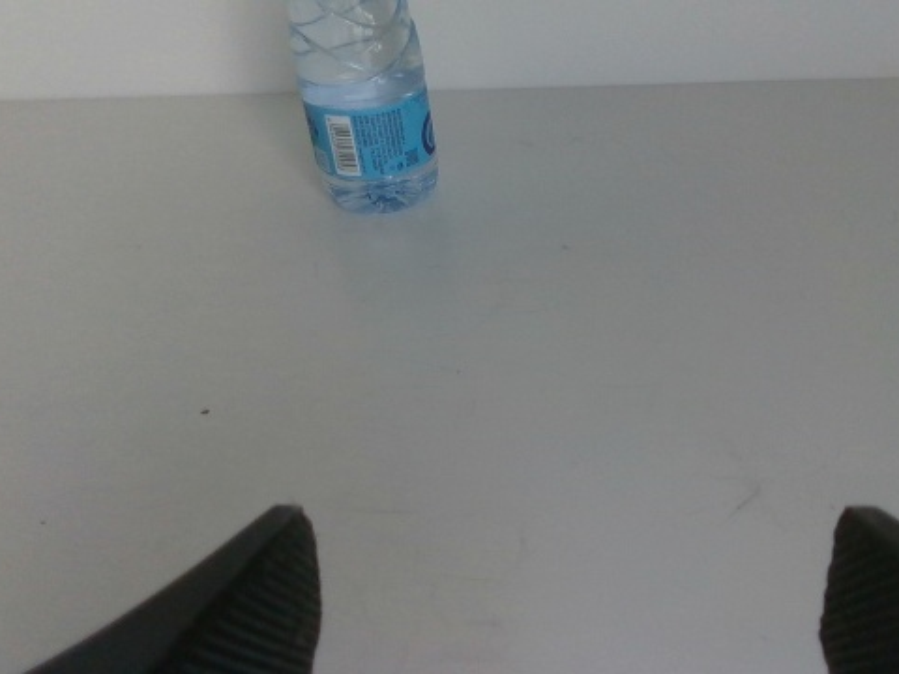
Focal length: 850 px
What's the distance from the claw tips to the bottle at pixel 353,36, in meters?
0.355 meters

